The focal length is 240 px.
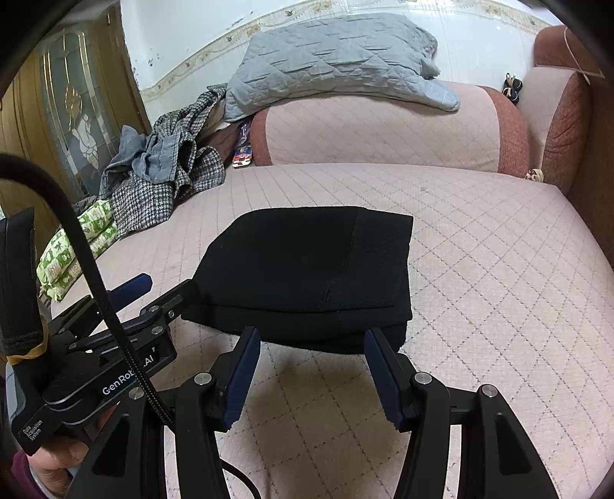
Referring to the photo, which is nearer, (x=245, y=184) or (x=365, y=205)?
(x=365, y=205)

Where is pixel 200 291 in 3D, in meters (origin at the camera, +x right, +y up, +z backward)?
(-0.097, -0.020, -0.201)

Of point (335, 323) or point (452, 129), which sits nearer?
point (335, 323)

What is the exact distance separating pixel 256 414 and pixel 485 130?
0.645 m

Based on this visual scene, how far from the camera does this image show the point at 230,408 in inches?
2.75

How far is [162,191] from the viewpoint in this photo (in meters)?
0.489

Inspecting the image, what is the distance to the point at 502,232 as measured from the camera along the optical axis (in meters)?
0.238

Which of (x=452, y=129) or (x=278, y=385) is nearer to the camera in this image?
(x=278, y=385)

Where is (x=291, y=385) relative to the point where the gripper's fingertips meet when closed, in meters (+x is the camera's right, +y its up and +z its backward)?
(-0.014, -0.055, -0.044)

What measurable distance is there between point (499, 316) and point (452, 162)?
426 millimetres

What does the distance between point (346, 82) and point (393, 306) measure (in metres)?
0.553

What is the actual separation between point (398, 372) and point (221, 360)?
72 millimetres

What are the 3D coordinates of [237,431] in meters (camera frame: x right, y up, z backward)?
(-0.054, -0.124, -0.146)

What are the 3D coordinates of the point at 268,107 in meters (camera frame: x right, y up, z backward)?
(-0.118, 0.491, -0.585)

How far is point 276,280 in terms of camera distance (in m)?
0.188

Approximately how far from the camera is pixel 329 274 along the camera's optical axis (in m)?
0.182

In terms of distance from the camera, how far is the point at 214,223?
0.410 metres

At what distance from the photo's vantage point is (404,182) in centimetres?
38.6

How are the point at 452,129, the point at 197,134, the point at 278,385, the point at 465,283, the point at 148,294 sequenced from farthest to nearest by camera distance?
1. the point at 197,134
2. the point at 452,129
3. the point at 148,294
4. the point at 465,283
5. the point at 278,385

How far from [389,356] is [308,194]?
14.37 inches

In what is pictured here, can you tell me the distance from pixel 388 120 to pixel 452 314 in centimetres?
47.4

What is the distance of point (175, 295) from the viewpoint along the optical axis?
145 mm

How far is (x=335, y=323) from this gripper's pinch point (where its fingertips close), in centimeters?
3.7

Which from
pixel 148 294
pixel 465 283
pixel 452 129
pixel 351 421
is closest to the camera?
pixel 351 421

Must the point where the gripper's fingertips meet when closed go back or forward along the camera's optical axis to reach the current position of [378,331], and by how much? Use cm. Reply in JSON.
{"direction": "back", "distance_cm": 1.9}

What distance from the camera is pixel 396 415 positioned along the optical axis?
6.6 cm

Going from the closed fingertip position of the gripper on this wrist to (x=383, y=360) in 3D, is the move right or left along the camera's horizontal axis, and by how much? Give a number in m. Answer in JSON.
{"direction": "right", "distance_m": 0.031}
